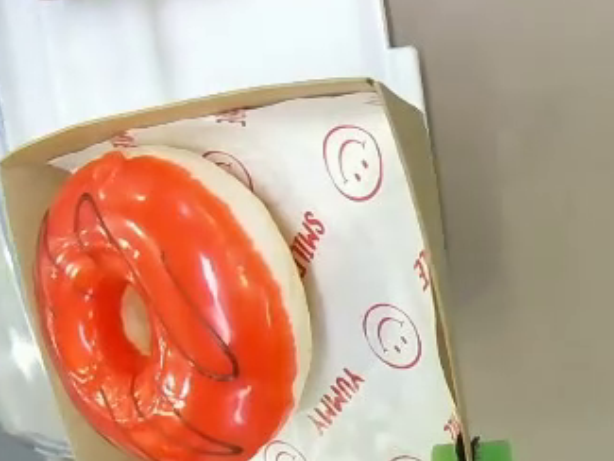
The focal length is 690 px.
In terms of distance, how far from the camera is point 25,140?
1.531 ft

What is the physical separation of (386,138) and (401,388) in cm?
6.1

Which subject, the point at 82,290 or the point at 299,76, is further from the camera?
the point at 299,76

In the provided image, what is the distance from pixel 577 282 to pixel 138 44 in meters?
0.31

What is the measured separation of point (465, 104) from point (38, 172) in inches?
10.01

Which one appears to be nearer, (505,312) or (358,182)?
(358,182)

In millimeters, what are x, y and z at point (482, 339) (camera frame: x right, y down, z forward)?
(110, 68, 419)

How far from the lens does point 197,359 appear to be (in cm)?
15.3

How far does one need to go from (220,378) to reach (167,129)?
0.211 feet

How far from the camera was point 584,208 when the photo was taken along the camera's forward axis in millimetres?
374

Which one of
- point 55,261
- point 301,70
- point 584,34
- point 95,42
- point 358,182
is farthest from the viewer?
point 95,42

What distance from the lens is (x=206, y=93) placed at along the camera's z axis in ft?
1.35

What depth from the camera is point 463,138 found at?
0.38 m

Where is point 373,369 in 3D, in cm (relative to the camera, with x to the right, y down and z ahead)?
(1.6, 3.4, 16.5)

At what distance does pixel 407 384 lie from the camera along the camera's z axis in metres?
0.16

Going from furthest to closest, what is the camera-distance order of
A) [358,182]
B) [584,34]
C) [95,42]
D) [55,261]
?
1. [95,42]
2. [584,34]
3. [55,261]
4. [358,182]

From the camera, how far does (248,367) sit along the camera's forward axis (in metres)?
0.15

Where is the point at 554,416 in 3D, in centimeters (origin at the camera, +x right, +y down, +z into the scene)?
(16.2, 12.3, 42.1)

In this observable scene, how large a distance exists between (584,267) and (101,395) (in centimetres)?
30.6

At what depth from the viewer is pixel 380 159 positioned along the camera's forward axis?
5.84 inches

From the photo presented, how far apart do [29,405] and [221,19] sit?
0.24 meters

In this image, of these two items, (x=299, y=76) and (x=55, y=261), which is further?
(x=299, y=76)

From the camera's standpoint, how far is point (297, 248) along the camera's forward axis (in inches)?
6.46
